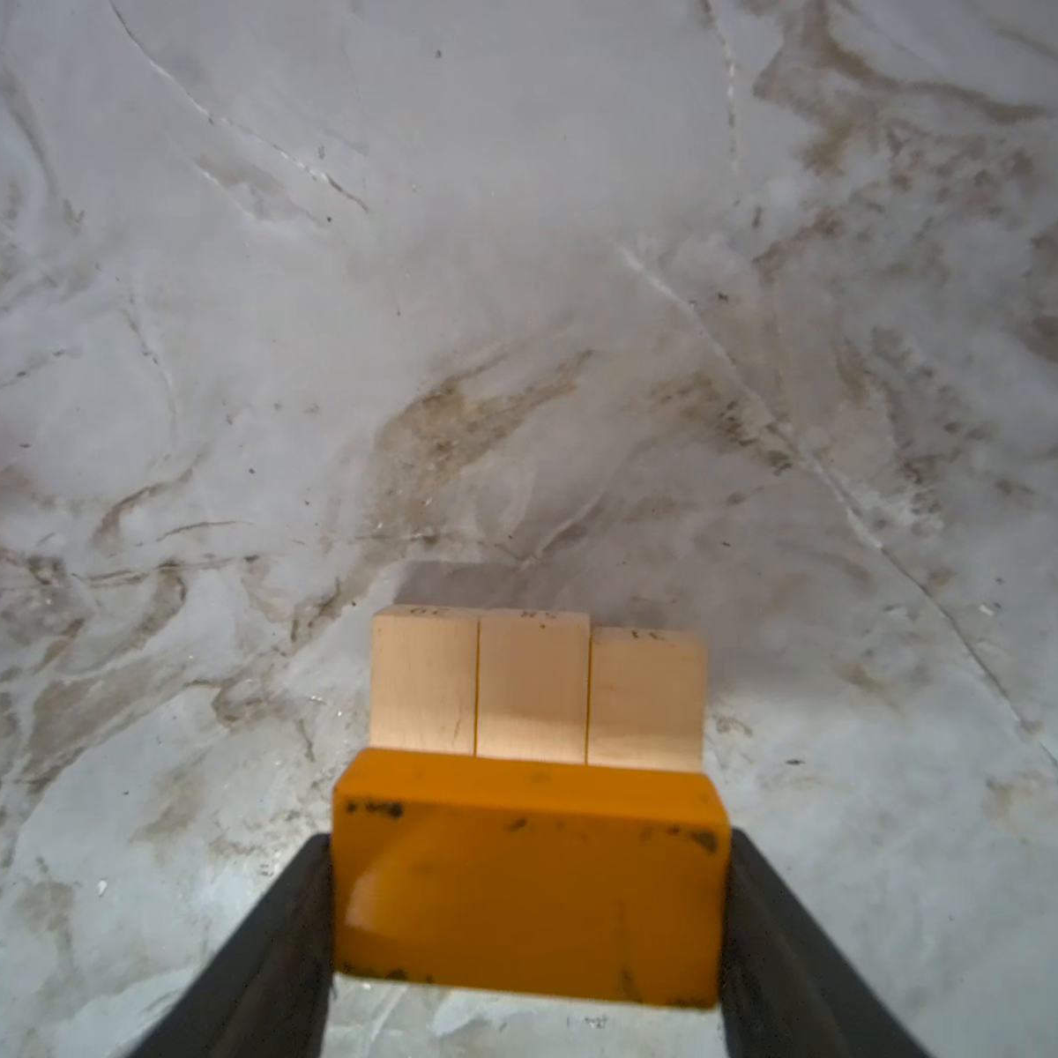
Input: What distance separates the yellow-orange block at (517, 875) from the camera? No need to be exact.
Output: Depth: 3 in.
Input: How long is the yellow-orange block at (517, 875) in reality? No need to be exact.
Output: Estimated 2 in.
